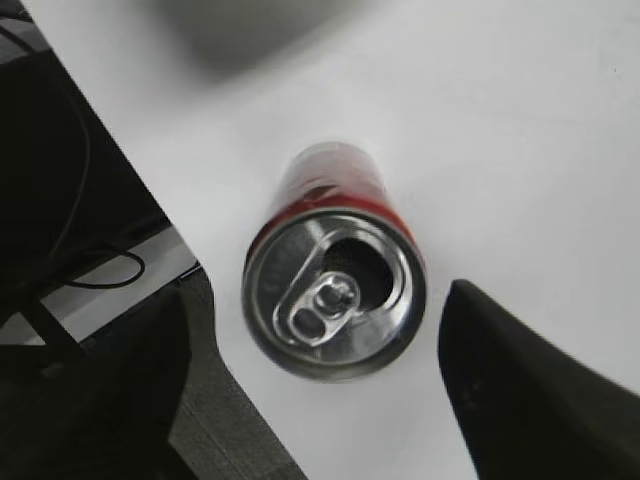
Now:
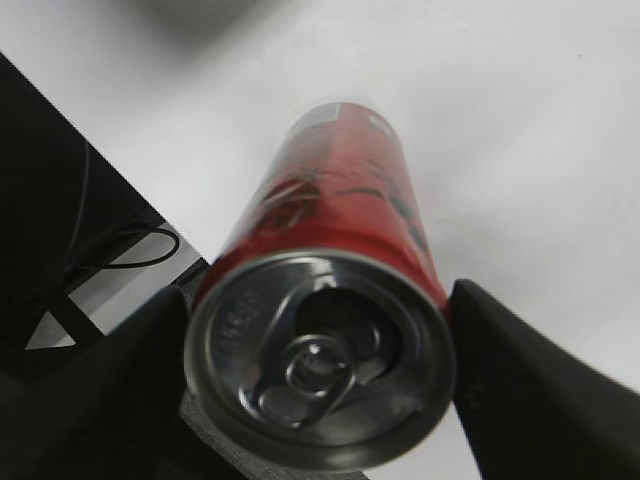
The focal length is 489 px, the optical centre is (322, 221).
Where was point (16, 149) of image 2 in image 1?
[17, 156]
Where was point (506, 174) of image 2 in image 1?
[457, 215]
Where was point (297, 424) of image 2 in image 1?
[310, 340]
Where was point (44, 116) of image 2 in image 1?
[51, 129]
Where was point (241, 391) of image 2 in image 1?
[273, 313]
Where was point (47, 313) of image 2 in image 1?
[16, 314]
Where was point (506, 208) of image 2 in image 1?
[456, 243]
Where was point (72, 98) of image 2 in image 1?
[111, 111]
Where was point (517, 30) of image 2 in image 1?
[473, 106]
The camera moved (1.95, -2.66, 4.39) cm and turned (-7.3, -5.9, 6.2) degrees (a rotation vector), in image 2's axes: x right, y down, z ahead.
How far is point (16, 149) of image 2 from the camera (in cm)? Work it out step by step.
In image 1: (17, 156)
Lens distortion: small
With the camera's turn undone = (17, 156) rotated by (7.3, 5.9, -6.2) degrees = (69, 127)
Shift in x = 69 - 16 = 53 px
Pixels from centre = 69 - 322 = -253 px
Depth = (focal length · move right - pixels from centre · move ahead) / shift = (489 · 1.95 - (-253) · 4.39) / 53 = (953.55 - (-1110.67)) / 53 = 2064.22 / 53 = 38.9 cm
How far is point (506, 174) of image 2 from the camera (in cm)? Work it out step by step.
In image 1: (457, 215)
Lens distortion: small
With the camera's turn undone = (457, 215) rotated by (7.3, 5.9, -6.2) degrees = (510, 133)
Shift in y = 133 - 174 = -41 px
Pixels from centre = 133 - 221 = -88 px
Depth = (focal length · move down - pixels from centre · move ahead) / shift = (489 · (-2.66) - (-88) · 4.39) / (-41) = (-1300.74 - (-386.32)) / (-41) = -914.42 / (-41) = 22.3 cm
